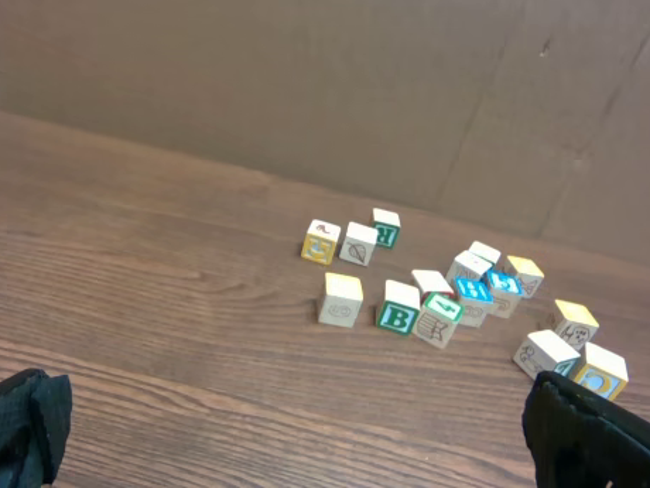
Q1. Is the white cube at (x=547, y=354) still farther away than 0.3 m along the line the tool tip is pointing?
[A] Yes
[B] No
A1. [B] No

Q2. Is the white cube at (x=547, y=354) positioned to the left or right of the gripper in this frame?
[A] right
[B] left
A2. [A] right

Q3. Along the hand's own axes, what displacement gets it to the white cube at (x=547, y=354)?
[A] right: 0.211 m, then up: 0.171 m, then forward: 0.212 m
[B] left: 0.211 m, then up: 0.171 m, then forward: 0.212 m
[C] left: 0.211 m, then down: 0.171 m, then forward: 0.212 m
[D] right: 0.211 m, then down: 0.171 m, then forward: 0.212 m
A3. [D] right: 0.211 m, then down: 0.171 m, then forward: 0.212 m

